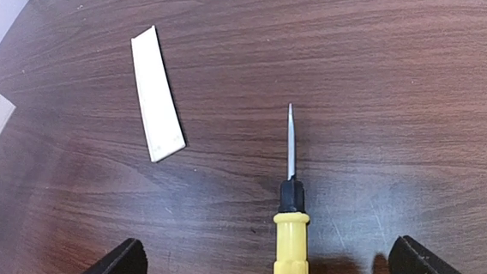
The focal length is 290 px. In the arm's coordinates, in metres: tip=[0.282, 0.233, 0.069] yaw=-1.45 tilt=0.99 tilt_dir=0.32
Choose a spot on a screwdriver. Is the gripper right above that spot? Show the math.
Screwdriver: at (291, 269)
Spot straight below the gripper: (296, 260)
Offset right in the picture ≈ -0.002 m
Offset up in the picture ≈ -0.004 m
Picture right, in the arm's axes = (cos(yaw), sin(yaw)) = (cos(-1.45), sin(-1.45)) = (0.121, -0.993)
Picture up, in the arm's axes = (-sin(yaw), cos(yaw)) = (0.993, 0.121)
Move = offset right × picture right + offset up × picture up = -0.002 × (0.121, -0.993) + (-0.004) × (0.993, 0.121) = (-0.004, 0.002) m
Goal = tip + move = (0.282, 0.233) + (-0.004, 0.002) = (0.278, 0.235) m
Distance to move = √((-0.004)² + 0.002²) = 0.004 m
Lined up (within 0.02 m)? 0.004 < 0.02, so yes
